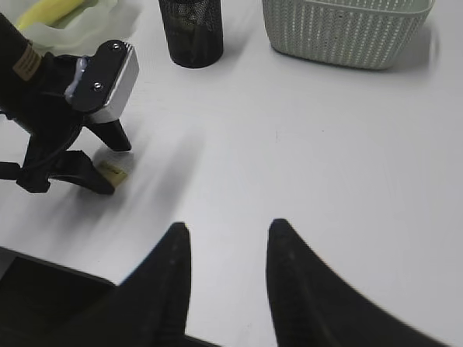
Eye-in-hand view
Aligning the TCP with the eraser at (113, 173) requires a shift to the left.
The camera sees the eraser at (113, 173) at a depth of 15.9 inches.
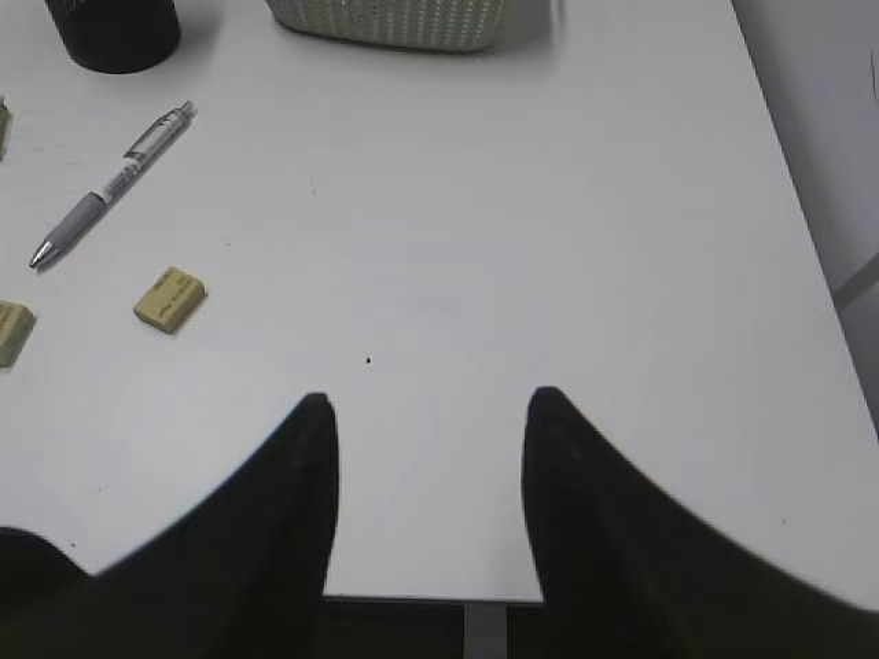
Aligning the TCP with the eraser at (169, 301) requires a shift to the left.
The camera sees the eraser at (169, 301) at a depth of 13.8 inches.
